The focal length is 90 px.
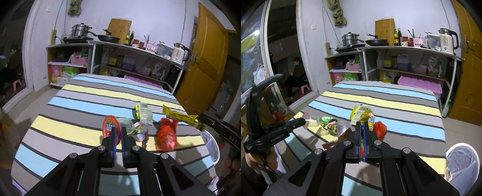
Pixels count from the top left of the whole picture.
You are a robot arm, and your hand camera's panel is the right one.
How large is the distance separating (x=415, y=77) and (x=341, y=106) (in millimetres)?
1055

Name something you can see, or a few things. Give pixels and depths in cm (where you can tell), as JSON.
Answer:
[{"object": "clear plastic cup", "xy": [341, 127]}, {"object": "green pea packet", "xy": [330, 123], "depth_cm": 24.3}, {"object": "clear liner", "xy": [463, 163]}, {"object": "gold snack wrapper", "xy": [368, 117]}]

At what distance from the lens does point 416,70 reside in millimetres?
945

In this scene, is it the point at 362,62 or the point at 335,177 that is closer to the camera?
the point at 335,177

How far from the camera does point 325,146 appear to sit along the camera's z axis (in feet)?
0.678

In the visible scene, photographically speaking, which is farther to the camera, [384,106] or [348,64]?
[348,64]

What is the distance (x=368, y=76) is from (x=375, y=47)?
422 mm

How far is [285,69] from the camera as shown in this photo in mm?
1839

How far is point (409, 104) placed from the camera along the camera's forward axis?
0.321 m

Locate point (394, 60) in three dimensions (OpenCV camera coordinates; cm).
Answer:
(44.5, -55.0, 110.6)

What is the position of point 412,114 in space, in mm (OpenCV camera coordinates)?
(173, 45, 276)

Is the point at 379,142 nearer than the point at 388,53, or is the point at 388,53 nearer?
the point at 379,142

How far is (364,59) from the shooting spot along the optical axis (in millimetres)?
1004

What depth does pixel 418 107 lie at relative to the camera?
0.966 feet

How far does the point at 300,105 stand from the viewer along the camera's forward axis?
1218 millimetres

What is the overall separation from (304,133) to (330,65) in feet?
4.576

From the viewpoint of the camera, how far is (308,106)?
41.2 cm

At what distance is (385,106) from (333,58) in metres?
1.401
